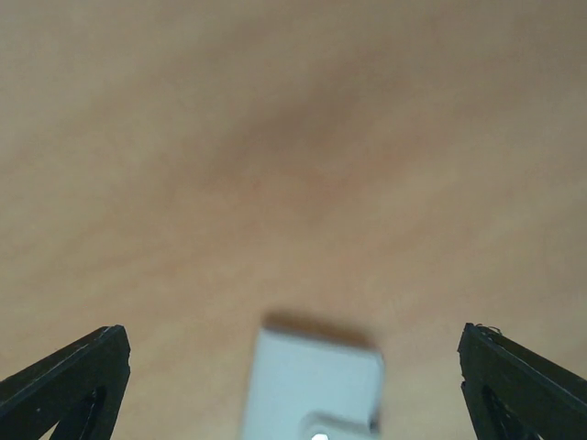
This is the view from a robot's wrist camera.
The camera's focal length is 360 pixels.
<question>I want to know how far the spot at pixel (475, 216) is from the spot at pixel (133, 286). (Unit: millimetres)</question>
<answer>227 mm</answer>
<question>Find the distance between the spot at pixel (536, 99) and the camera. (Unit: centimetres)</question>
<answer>21.8 cm</answer>
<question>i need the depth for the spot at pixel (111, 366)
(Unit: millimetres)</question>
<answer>87 mm</answer>
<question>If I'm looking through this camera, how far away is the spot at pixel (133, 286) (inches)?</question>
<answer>9.7 in</answer>
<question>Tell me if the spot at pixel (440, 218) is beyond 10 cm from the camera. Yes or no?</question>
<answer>yes</answer>
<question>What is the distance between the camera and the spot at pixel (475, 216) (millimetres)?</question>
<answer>219 mm</answer>
